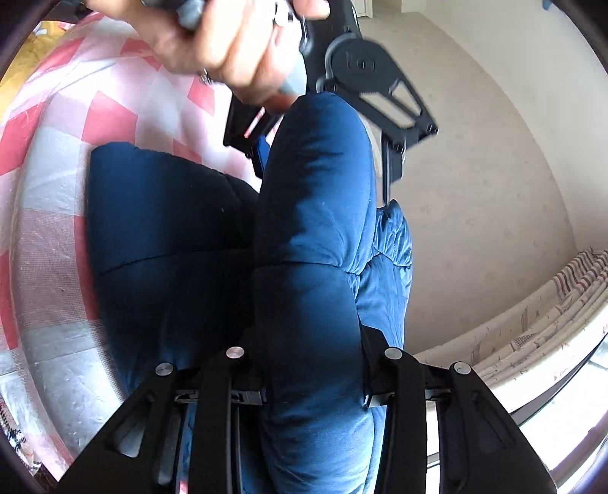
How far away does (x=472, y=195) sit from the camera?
115.5 centimetres

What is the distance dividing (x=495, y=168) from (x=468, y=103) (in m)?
0.535

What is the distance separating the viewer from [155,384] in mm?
58

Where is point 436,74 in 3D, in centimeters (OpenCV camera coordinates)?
(100.8, -137.2, 121.0)

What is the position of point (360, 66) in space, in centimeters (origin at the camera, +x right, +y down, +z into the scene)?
(3.9, -13.3, 12.6)

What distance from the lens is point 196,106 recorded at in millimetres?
232

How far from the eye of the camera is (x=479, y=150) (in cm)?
114.3

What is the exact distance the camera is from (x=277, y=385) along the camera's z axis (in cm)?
7.5

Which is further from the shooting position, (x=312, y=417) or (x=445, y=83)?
(x=445, y=83)

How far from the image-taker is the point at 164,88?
0.175m

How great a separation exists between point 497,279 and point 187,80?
5.364 ft

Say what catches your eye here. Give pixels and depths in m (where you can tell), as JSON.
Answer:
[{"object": "blue quilted garment", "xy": [312, 228], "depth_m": 0.092}, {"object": "red-and-white checked bedspread", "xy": [49, 213]}]

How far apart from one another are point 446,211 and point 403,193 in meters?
0.285

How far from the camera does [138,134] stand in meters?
0.151

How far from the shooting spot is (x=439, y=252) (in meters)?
1.192

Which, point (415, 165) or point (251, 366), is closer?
point (251, 366)

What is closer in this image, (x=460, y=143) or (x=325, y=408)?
(x=325, y=408)

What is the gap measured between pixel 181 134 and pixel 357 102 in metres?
0.202
